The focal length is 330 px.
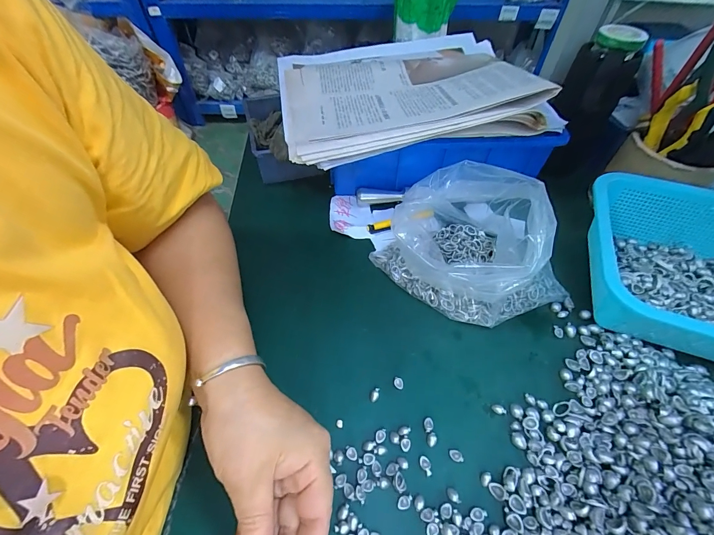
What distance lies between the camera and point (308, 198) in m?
0.443

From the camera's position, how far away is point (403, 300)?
1.129 ft

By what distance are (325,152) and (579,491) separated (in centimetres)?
35.5

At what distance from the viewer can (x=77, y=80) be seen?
0.163m

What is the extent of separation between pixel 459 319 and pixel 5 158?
0.325 metres

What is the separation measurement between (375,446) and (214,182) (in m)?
0.248

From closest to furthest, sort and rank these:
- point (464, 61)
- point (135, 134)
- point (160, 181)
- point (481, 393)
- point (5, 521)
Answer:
point (5, 521) → point (135, 134) → point (160, 181) → point (481, 393) → point (464, 61)

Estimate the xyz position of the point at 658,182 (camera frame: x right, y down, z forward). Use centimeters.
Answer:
(31.8, -9.0, 34.9)

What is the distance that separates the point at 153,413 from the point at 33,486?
0.051 m

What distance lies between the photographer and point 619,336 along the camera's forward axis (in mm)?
314

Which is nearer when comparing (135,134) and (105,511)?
(105,511)

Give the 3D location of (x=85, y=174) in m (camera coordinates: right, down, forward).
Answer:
(-0.140, -0.048, 0.171)

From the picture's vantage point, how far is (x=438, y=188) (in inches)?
13.91

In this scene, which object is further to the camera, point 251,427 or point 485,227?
point 485,227

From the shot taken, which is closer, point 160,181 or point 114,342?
point 114,342

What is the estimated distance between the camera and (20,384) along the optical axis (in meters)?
0.137

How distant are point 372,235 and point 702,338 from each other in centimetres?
33.7

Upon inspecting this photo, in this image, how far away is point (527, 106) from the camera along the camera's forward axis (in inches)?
13.08

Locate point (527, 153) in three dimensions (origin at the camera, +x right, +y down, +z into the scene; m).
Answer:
(0.198, -0.133, 0.385)

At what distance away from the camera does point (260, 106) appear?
514 mm

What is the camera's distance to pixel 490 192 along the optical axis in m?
0.344

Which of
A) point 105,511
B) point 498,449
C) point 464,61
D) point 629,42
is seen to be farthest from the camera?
point 464,61

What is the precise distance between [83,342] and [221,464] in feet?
0.324
